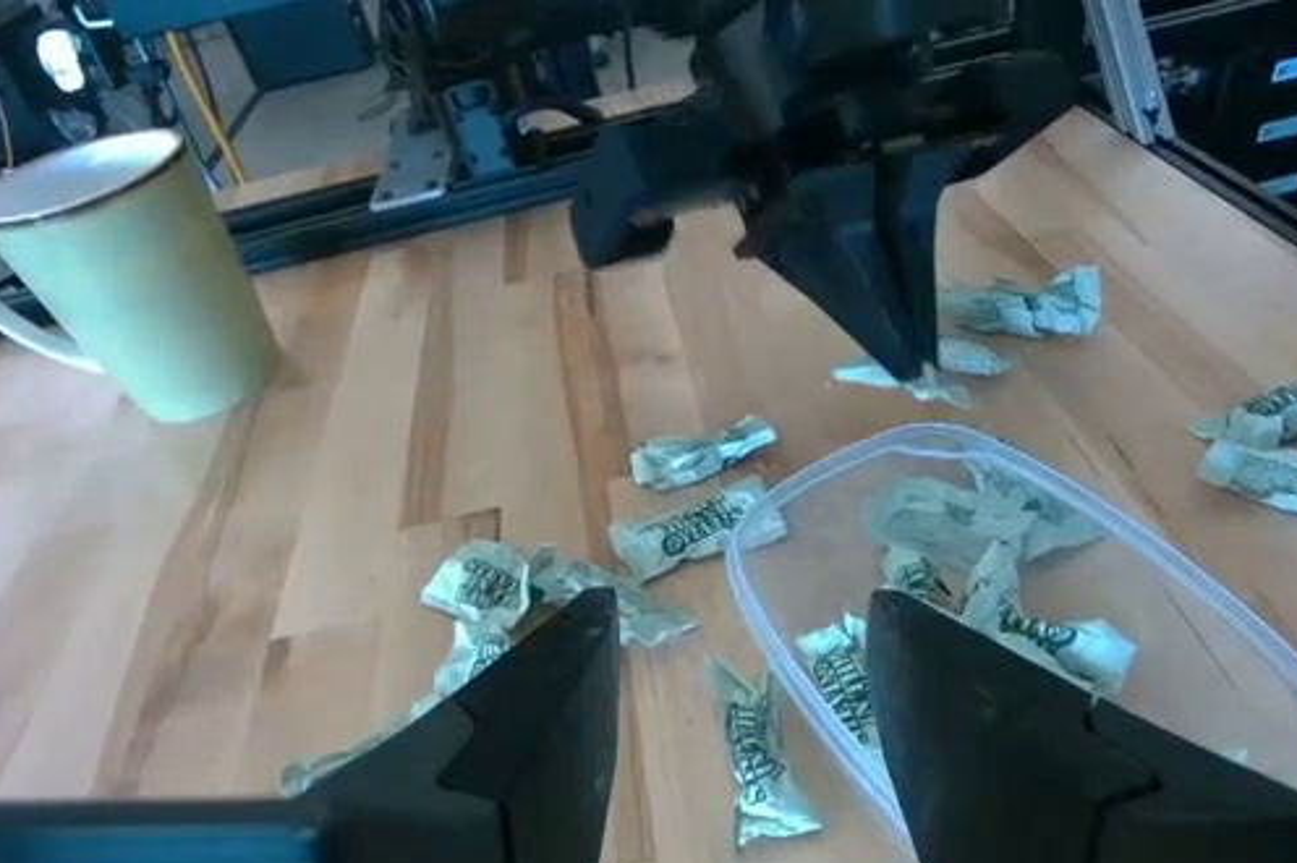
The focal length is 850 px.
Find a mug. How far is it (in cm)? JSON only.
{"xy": [100, 223], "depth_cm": 35.5}
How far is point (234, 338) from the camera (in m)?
0.42
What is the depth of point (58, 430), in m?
0.44
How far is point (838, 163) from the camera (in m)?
0.27
